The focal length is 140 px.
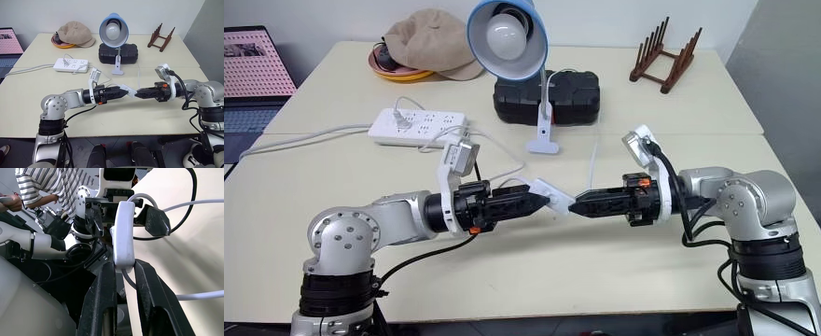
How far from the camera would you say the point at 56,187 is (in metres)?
1.086

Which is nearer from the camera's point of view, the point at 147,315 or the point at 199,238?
the point at 147,315

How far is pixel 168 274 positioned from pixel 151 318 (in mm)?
213

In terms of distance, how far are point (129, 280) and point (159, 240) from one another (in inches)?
9.88

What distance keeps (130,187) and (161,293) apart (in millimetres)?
160

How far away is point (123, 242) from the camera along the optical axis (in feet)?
0.306

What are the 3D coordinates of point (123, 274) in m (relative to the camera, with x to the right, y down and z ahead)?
(0.009, 0.015, 0.092)

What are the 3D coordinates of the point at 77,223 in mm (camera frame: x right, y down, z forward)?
(-73, -63, 304)

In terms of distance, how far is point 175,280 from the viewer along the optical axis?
0.237 m

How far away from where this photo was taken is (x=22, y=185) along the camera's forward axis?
0.996 meters

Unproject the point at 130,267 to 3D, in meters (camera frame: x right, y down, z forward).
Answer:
(0.013, 0.010, 0.090)

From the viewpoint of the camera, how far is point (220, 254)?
0.690 ft

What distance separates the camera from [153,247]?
1.052 feet

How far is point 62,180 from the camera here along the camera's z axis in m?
1.081

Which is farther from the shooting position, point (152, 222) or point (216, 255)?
point (216, 255)

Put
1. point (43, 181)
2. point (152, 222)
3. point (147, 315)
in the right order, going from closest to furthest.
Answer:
point (147, 315) < point (152, 222) < point (43, 181)

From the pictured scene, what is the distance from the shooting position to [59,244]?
0.342 meters

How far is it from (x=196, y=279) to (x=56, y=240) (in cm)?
30.6

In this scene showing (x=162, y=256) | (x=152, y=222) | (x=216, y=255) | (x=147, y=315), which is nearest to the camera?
(x=147, y=315)

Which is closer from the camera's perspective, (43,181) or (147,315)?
(147,315)

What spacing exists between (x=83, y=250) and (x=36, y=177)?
981 mm

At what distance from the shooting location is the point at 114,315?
0.061m

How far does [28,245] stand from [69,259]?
0.096 m
